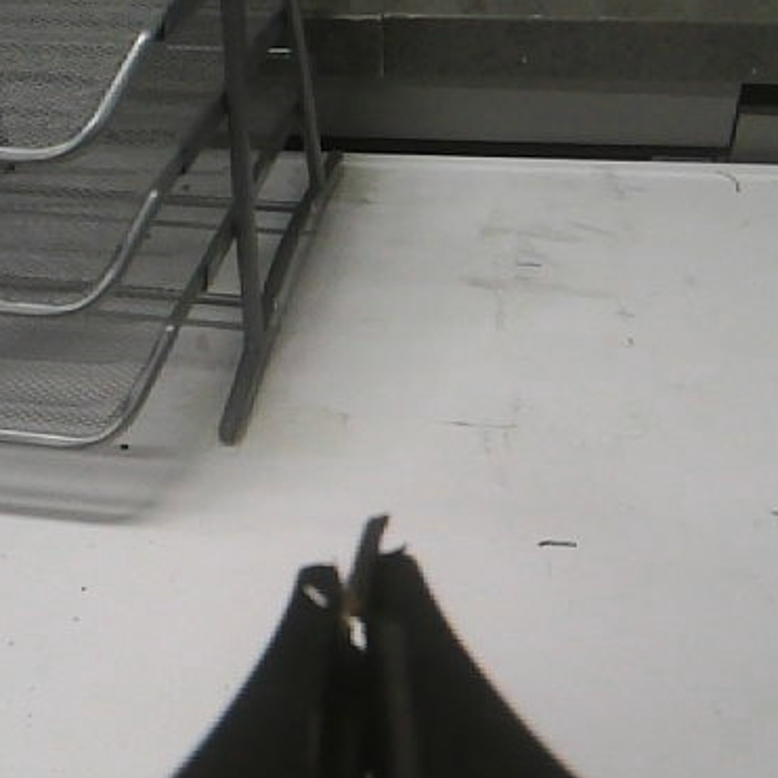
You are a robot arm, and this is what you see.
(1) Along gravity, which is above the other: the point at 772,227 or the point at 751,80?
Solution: point at 751,80
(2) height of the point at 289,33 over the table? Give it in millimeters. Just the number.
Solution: 120
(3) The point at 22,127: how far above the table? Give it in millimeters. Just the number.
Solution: 158
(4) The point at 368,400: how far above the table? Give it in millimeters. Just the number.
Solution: 0
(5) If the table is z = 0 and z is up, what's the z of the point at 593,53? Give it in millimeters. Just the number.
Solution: 75
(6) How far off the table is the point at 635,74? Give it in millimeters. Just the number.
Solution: 63
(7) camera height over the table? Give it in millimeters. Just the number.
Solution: 323
